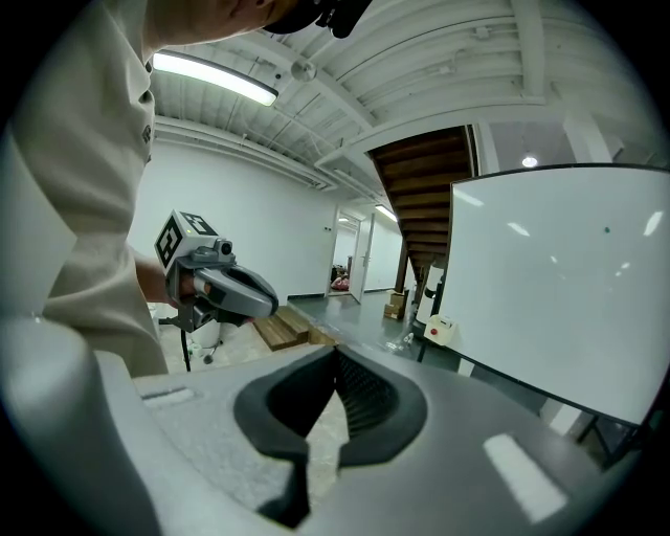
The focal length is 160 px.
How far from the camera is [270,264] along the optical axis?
2.52 meters

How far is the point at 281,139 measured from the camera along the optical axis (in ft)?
6.32

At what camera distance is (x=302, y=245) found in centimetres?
291.6

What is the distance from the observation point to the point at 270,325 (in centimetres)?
210.2

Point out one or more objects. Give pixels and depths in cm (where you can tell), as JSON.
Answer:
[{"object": "eraser", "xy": [442, 331], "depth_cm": 62.3}, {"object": "whiteboard", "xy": [554, 282]}]

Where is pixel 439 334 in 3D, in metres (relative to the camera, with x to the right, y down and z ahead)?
(0.476, 0.325, 0.633)

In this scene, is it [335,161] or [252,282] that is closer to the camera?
[252,282]

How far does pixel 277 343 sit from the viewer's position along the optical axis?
1.69 metres

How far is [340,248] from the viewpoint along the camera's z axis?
14.825 ft

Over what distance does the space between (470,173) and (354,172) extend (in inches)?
73.98

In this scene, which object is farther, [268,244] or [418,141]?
[268,244]

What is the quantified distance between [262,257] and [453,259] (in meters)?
2.48

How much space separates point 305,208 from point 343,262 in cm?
222.5

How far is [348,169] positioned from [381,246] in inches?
105.76

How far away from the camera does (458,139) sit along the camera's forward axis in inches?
47.02

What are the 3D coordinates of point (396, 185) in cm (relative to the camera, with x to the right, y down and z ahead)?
(89.7, -121.0, 219.0)

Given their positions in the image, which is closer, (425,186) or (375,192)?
(425,186)

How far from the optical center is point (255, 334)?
194.4cm
